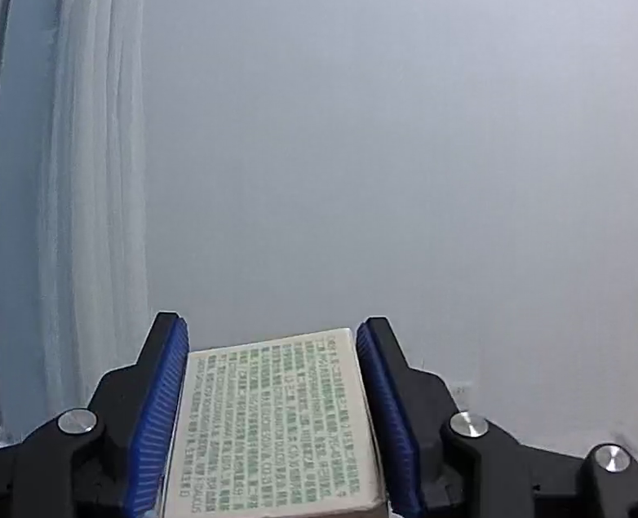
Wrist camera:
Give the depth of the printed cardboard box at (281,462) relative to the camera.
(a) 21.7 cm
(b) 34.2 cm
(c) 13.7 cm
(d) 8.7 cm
(d) 8.7 cm

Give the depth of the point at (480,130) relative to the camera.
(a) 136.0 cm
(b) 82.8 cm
(a) 136.0 cm

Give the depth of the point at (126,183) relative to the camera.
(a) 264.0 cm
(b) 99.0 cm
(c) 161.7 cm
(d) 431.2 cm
(b) 99.0 cm

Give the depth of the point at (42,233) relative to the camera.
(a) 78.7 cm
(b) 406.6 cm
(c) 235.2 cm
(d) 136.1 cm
(a) 78.7 cm

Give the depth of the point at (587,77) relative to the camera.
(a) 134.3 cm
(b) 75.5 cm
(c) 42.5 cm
(a) 134.3 cm

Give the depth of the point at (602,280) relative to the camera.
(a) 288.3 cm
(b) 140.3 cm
(b) 140.3 cm

